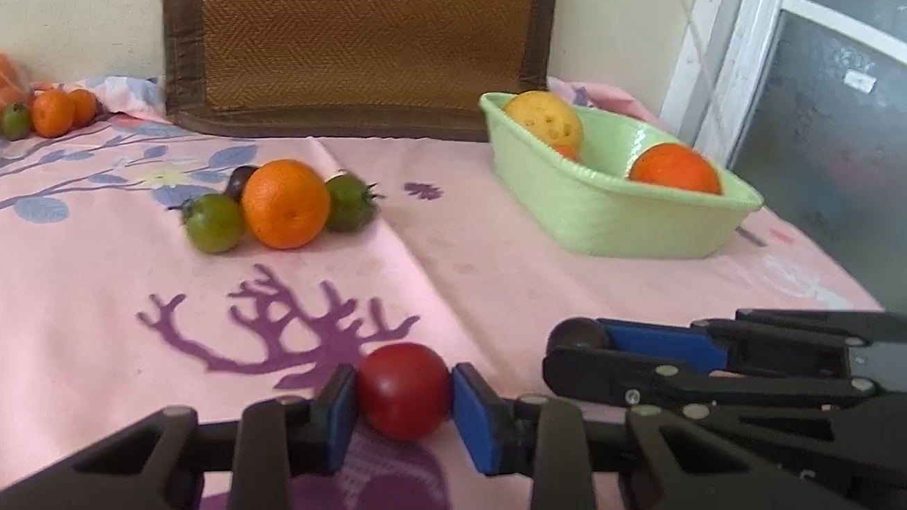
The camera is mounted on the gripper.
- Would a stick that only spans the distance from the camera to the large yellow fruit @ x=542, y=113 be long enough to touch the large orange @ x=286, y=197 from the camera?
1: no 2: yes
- 2
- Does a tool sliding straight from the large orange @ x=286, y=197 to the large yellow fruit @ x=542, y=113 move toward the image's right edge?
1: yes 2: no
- 1
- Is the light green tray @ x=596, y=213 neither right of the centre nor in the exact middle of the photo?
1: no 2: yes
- 1
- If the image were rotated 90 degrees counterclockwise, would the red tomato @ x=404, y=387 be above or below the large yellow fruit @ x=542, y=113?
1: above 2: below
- 2
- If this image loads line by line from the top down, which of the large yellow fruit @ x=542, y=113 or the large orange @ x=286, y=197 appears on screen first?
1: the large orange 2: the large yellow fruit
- 2
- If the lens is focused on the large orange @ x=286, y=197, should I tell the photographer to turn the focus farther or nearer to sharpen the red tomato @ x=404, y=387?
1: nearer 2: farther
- 1
